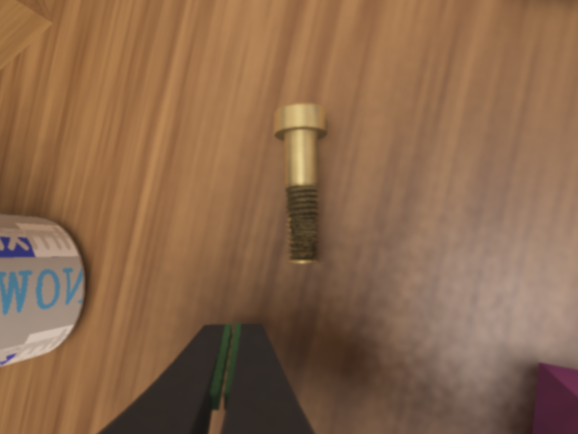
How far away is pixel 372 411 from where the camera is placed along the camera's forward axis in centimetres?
10.8

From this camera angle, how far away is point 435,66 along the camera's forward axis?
0.11 meters

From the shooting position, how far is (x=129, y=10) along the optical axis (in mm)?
146

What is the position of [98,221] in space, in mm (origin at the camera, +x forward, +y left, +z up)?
(143, 72, -2)

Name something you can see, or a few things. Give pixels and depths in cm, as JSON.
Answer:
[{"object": "bolt", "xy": [301, 174], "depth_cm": 10.6}]

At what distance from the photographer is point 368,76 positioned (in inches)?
4.55

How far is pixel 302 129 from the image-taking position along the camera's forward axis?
107 mm

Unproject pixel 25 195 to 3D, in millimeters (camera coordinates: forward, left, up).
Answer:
(155, 110, 9)

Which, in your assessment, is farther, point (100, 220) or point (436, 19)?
point (100, 220)

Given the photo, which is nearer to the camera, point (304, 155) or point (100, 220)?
point (304, 155)

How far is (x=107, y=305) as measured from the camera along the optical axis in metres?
0.14

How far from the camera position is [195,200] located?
13.0 cm

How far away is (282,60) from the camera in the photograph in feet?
0.41

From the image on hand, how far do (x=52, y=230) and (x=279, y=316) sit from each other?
8.9 centimetres

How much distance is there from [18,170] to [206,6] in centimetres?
10.4

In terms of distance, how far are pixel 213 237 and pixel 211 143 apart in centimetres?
3.2

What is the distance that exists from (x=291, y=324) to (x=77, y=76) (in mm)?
129
